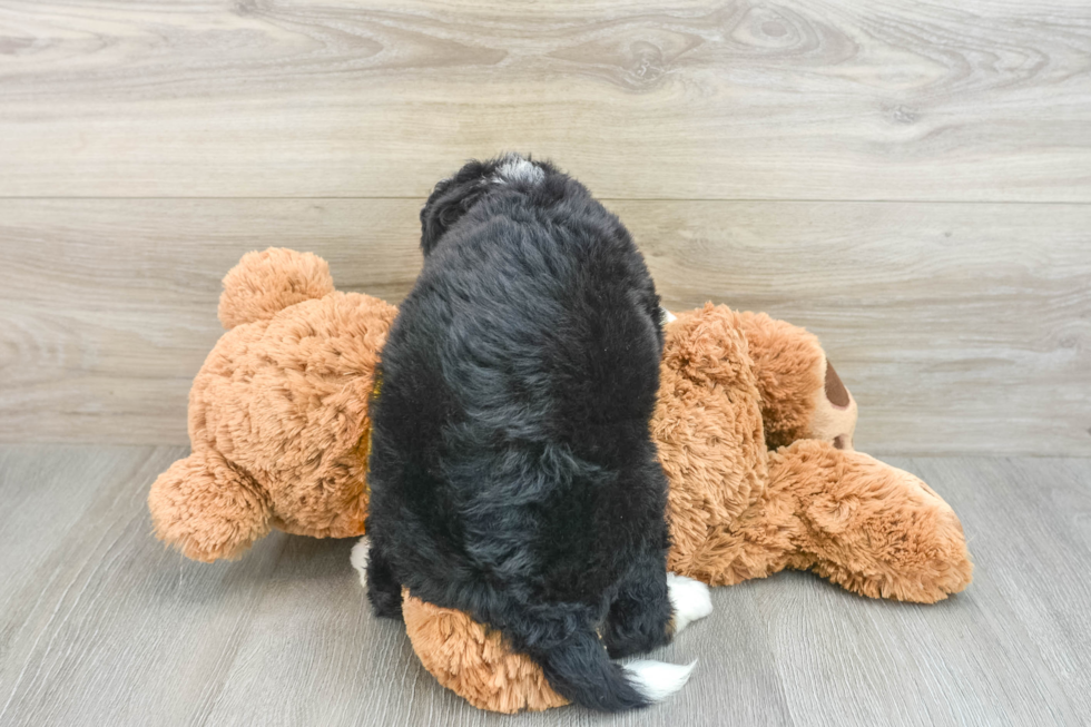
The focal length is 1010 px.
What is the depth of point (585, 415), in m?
0.504
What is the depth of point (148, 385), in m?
0.771
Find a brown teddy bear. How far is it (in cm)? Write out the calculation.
Pixel: (705, 433)
Opposite edges: (193, 422), (955, 517)
Size in pixels = sqrt((955 - 193)^2 + (517 - 422)^2) = 768 px
Actual size ≈ 45.0 cm
Distance = focal length * actual size / size in pixels = 1010 * 45.0 / 768 = 59.2 cm
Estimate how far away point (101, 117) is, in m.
0.691
